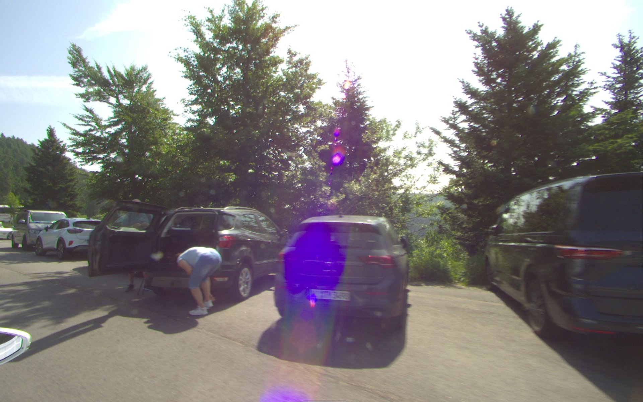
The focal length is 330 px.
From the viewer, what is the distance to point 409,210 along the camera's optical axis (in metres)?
11.2

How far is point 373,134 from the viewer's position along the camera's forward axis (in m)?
12.2

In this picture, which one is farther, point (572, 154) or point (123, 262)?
point (572, 154)

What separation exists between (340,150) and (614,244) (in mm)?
12661

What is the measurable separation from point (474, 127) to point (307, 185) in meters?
7.35

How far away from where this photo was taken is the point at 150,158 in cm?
1918

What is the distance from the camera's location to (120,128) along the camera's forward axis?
15848 mm

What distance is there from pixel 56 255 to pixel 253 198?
8.85 m

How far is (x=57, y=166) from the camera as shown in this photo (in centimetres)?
3819

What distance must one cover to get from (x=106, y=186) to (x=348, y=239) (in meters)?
16.2

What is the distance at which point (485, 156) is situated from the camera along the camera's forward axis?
11625mm

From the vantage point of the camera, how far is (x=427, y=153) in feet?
37.5

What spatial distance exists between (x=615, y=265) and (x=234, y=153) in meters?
9.23

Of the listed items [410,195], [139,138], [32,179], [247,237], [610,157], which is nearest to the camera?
[247,237]

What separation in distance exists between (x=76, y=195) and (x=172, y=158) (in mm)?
34872

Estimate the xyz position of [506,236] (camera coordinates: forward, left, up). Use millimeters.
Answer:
(6003, -3363, -520)

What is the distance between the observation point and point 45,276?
7.95 m

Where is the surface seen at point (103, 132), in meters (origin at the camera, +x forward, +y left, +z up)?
(17.46, 11.57, 3.81)

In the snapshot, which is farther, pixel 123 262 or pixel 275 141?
pixel 275 141

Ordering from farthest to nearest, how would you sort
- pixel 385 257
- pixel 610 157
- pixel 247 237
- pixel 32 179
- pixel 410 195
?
pixel 32 179
pixel 410 195
pixel 610 157
pixel 247 237
pixel 385 257

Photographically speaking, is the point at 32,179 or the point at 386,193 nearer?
the point at 386,193

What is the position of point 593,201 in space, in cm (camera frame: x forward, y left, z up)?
(332, -275, 6)

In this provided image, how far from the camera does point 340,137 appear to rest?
1650cm
